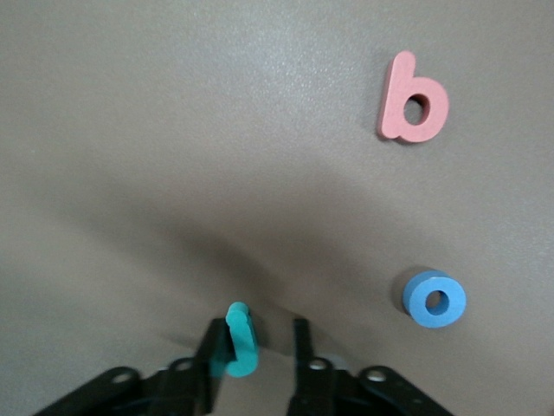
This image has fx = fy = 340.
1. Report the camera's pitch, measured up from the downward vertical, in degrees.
10
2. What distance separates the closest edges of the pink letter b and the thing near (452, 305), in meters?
0.057
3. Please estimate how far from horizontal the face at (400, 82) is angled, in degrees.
2
